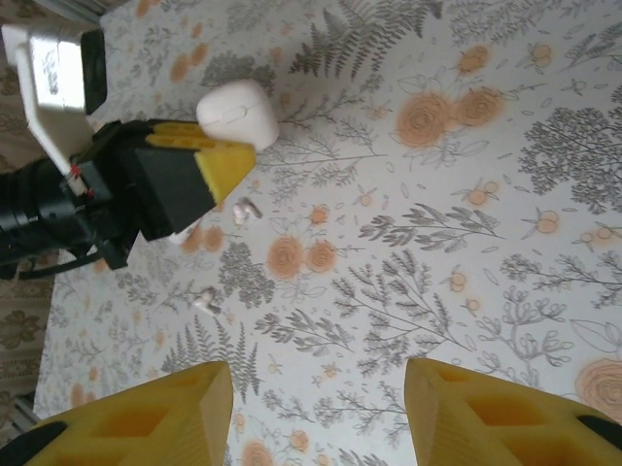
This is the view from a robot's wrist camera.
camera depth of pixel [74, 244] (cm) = 24.4
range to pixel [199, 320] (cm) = 42.2
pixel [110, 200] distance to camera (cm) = 20.9
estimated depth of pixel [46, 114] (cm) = 19.7
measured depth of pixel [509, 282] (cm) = 25.2
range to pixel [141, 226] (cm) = 23.7
